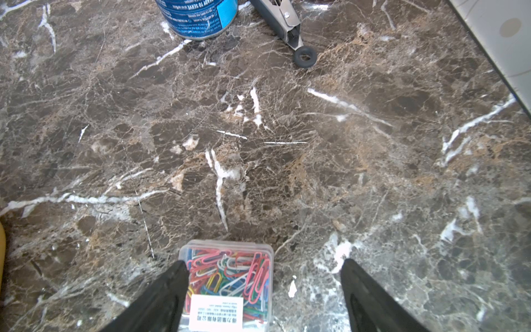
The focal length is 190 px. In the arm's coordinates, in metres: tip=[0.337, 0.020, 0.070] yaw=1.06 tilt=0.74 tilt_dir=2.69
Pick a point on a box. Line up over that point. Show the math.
Box: at (227, 303)
Going straight down, the gripper lands at: (268, 256)
Error right in the picture ≈ -0.026 m
Error up in the picture ≈ -0.027 m
Picture right, in the arm's axes = (cos(yaw), sin(yaw)) = (cos(1.06), sin(1.06)) = (0.489, 0.872)
Picture up, in the arm's axes = (-sin(yaw), cos(yaw)) = (-0.872, 0.489)
Move = error right × picture right + error up × picture up = -0.026 × (0.489, 0.872) + (-0.027) × (-0.872, 0.489) = (0.011, -0.036) m
Goal = tip + move = (0.337, 0.020) + (0.011, -0.036) = (0.348, -0.016) m
Length of the move = √(0.011² + (-0.036)²) = 0.038 m
Lined up before the move (within 0.02 m)? 0.038 ≥ 0.02, so no
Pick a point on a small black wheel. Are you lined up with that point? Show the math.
Small black wheel: at (305, 56)
Going straight down, the gripper lands at: (268, 256)
Error right in the picture ≈ 0.036 m
Error up in the picture ≈ 0.176 m
Picture right, in the arm's axes = (cos(yaw), sin(yaw)) = (cos(1.06), sin(1.06)) = (0.489, 0.872)
Picture up, in the arm's axes = (-sin(yaw), cos(yaw)) = (-0.872, 0.489)
Move = error right × picture right + error up × picture up = 0.036 × (0.489, 0.872) + 0.176 × (-0.872, 0.489) = (-0.136, 0.117) m
Goal = tip + move = (0.337, 0.020) + (-0.136, 0.117) = (0.201, 0.137) m
Length of the move = √((-0.136)² + 0.117²) = 0.179 m
Lined up (within 0.02 m)? 0.179 ≥ 0.02, so no
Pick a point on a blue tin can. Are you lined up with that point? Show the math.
Blue tin can: at (198, 20)
Going straight down, the gripper lands at: (268, 256)
Error right in the picture ≈ -0.069 m
Error up in the picture ≈ 0.200 m
Picture right, in the arm's axes = (cos(yaw), sin(yaw)) = (cos(1.06), sin(1.06)) = (0.489, 0.872)
Picture up, in the arm's axes = (-sin(yaw), cos(yaw)) = (-0.872, 0.489)
Move = error right × picture right + error up × picture up = -0.069 × (0.489, 0.872) + 0.200 × (-0.872, 0.489) = (-0.208, 0.038) m
Goal = tip + move = (0.337, 0.020) + (-0.208, 0.038) = (0.129, 0.058) m
Length of the move = √((-0.208)² + 0.038²) = 0.211 m
Lined up (within 0.02 m)? 0.211 ≥ 0.02, so no
